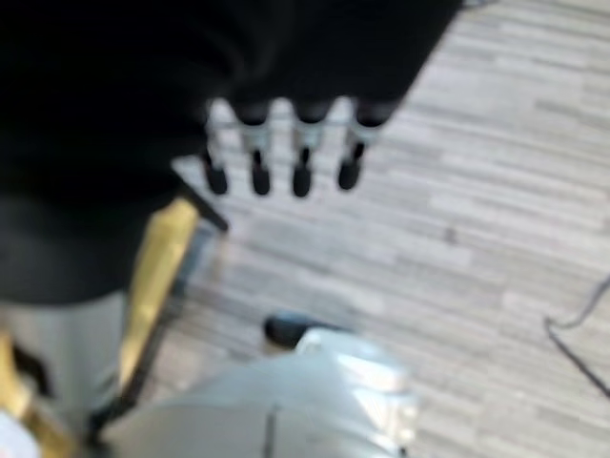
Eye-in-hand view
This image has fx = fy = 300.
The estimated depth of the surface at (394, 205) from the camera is 25.4 in.
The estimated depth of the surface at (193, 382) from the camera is 23.7 in.
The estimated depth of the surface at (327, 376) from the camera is 7.3 in.
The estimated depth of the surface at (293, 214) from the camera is 26.2 in.
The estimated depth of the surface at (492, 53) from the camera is 28.3 in.
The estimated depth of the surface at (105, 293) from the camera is 4.1 in.
